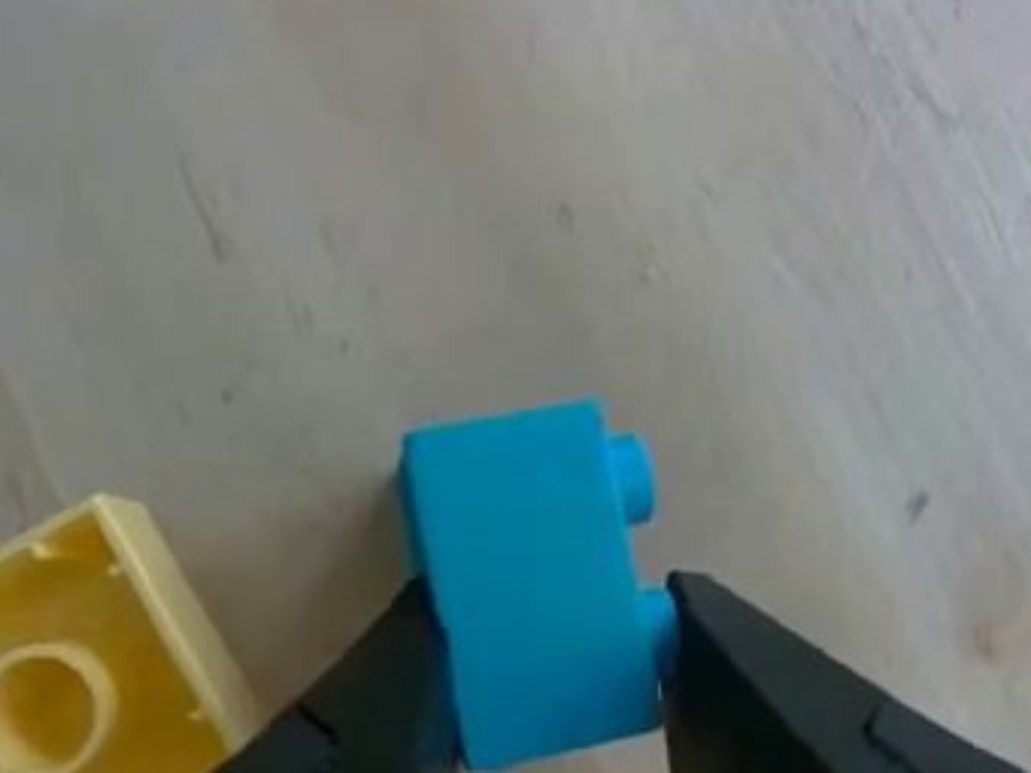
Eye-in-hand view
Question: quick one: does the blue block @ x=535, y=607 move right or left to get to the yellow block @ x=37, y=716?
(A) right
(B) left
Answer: B

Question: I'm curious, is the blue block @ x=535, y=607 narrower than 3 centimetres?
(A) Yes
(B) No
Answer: A

